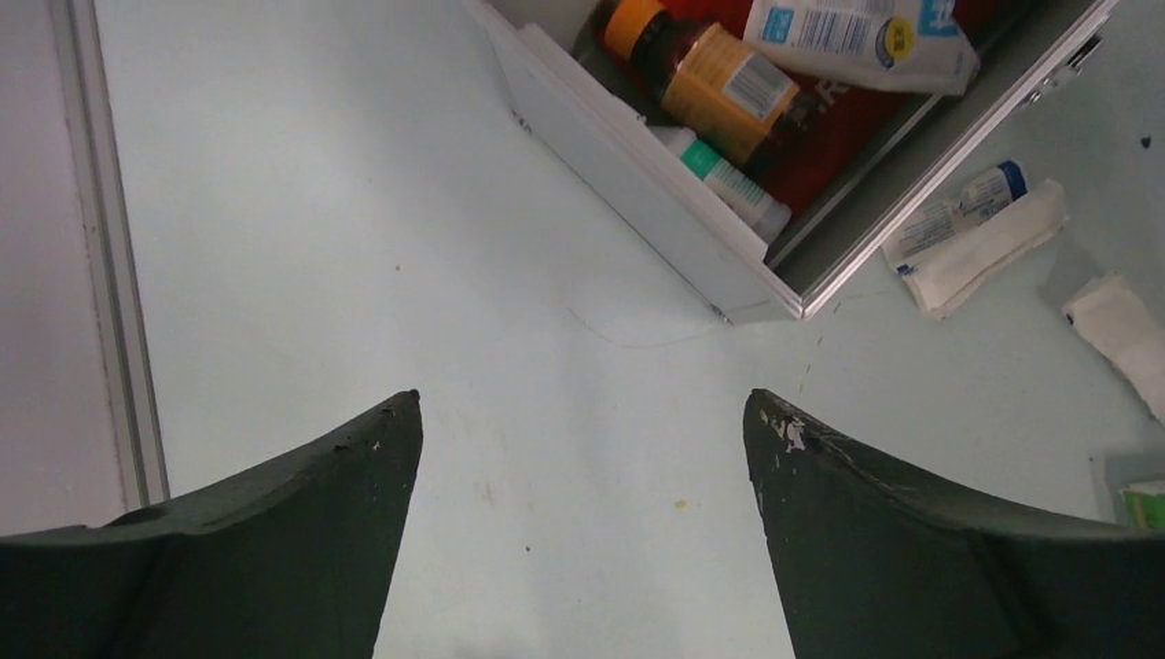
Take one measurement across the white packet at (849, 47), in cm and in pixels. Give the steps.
True size ≈ 8.8 cm
Edge pixels: (753, 47), (971, 47)
Size in pixels = 971 - 753 = 218 px
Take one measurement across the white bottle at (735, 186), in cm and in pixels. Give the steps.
True size ≈ 6.9 cm
Edge pixels: (671, 127), (782, 230)
Size in pixels = sqrt((782 - 671)^2 + (230 - 127)^2) = 151 px
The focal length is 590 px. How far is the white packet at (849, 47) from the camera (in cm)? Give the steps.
Depth = focal length * true size / size in pixels = 590 * 8.8 / 218 = 23.8 cm
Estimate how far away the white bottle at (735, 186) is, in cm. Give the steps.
Depth = focal length * true size / size in pixels = 590 * 6.9 / 151 = 27.0 cm
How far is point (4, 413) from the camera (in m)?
0.298
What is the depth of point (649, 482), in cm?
30.9
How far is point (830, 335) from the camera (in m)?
0.307
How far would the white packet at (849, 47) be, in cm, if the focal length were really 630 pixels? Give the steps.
Depth = focal length * true size / size in pixels = 630 * 8.8 / 218 = 25.4 cm
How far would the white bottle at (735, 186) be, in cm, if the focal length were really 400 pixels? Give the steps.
Depth = focal length * true size / size in pixels = 400 * 6.9 / 151 = 18.3 cm
